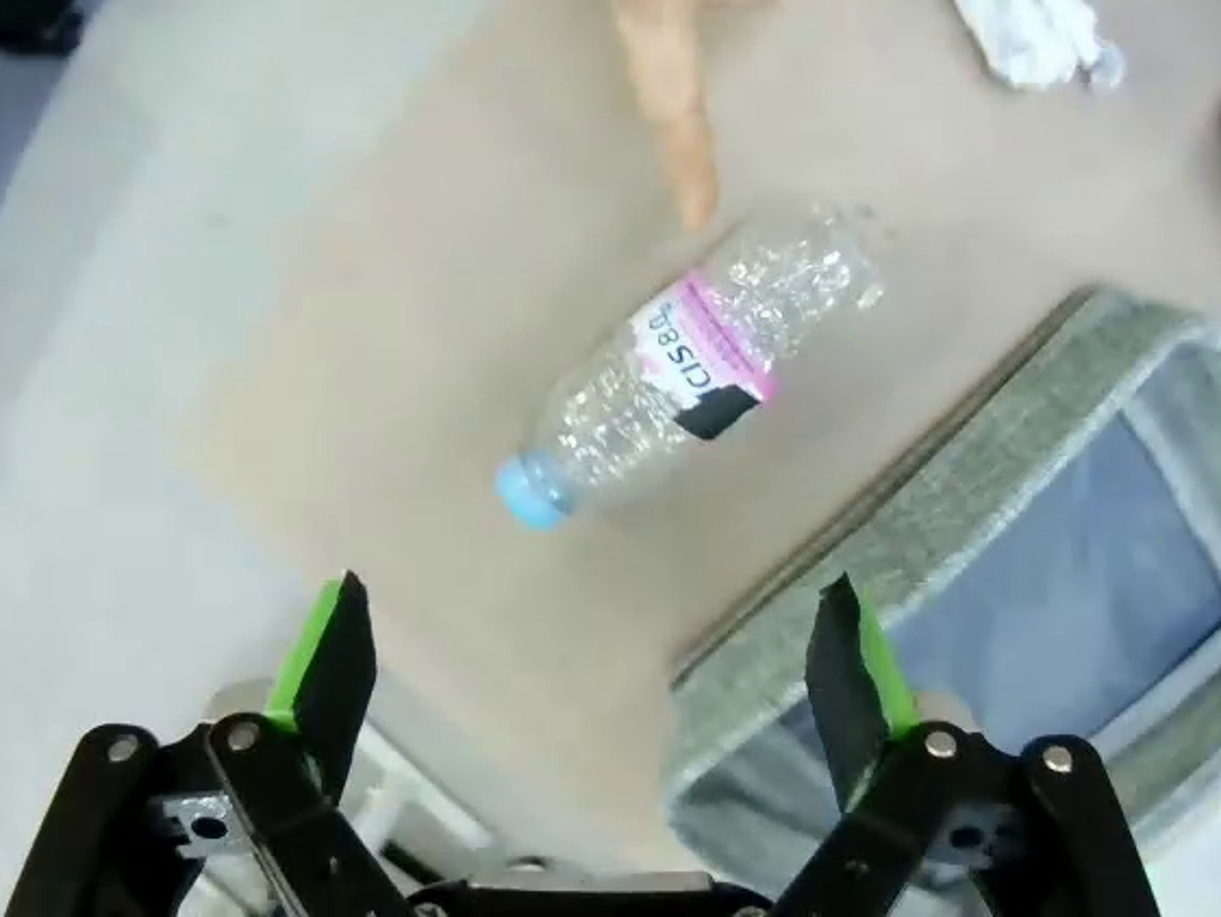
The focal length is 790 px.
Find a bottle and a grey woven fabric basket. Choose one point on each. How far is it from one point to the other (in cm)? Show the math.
Bottle: pixel (691, 357), depth ~ 26.9 cm
Grey woven fabric basket: pixel (1046, 553), depth ~ 29.8 cm
Difference across the image ~ 18.7 cm
Depth difference = 29.8 - 26.9 = 2.9 cm
Total distance = sqrt(difference across the image**2 + depth difference**2) = sqrt(18.7**2 + 2.9**2) = 18.9 cm
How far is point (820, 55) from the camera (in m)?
0.281
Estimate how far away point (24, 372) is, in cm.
157.2
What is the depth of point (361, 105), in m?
1.236
